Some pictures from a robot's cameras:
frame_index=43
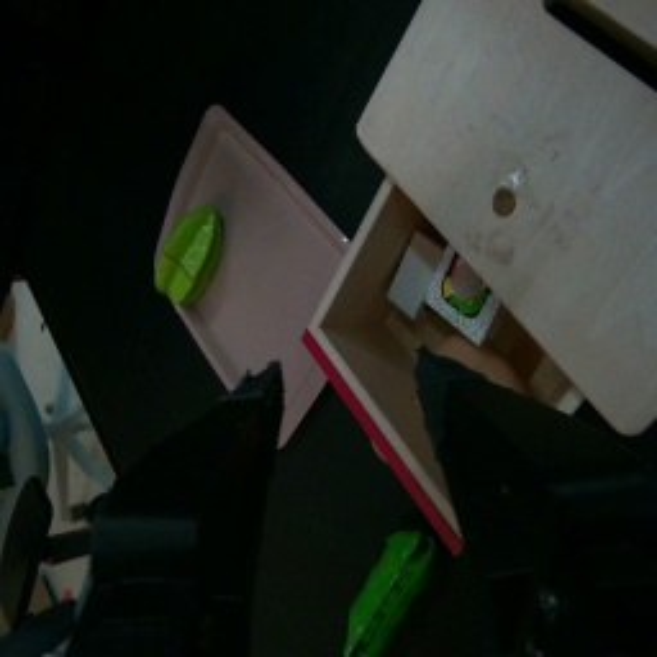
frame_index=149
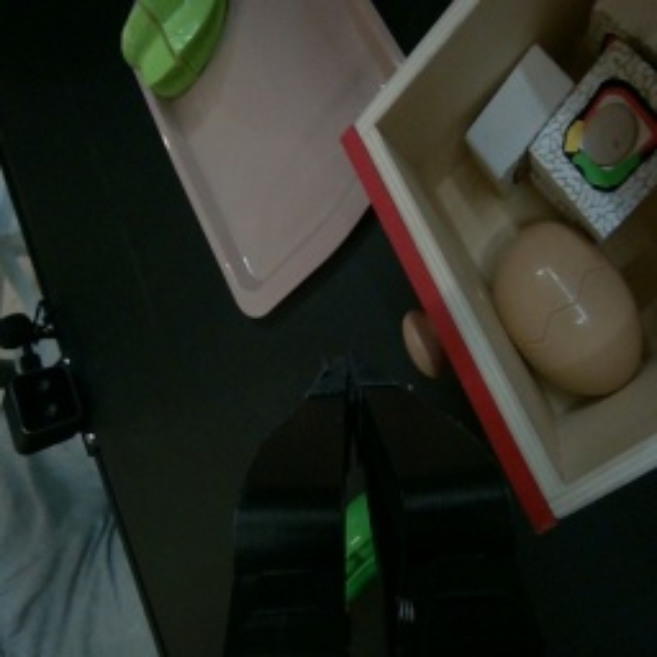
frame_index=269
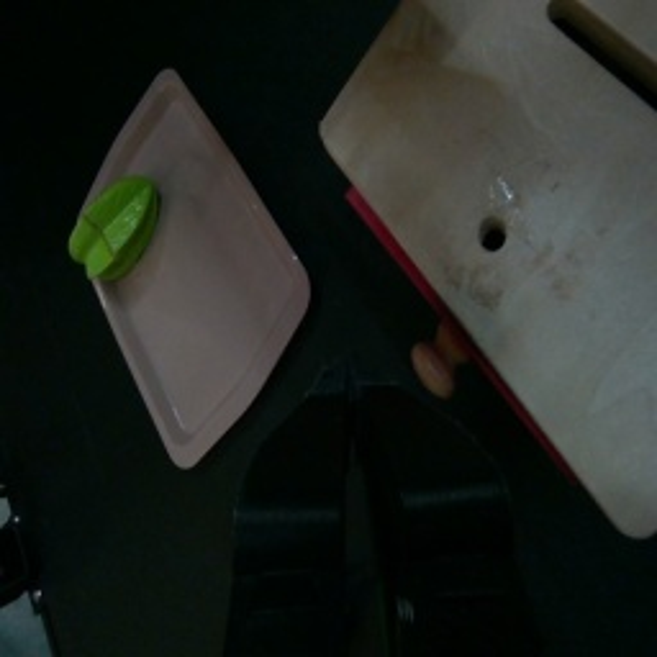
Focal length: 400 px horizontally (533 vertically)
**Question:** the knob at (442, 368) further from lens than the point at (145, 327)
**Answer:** no

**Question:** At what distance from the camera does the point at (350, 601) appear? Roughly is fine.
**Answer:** 248 mm

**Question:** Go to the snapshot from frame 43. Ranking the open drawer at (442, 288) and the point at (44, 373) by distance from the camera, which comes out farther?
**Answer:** the point at (44, 373)

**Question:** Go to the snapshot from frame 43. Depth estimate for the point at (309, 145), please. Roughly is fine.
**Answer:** 350 mm

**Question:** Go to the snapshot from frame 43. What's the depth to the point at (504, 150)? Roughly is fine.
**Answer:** 160 mm

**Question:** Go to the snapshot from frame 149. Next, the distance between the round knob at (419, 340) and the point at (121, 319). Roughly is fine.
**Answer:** 271 mm

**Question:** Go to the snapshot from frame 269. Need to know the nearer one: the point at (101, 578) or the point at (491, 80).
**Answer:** the point at (491, 80)

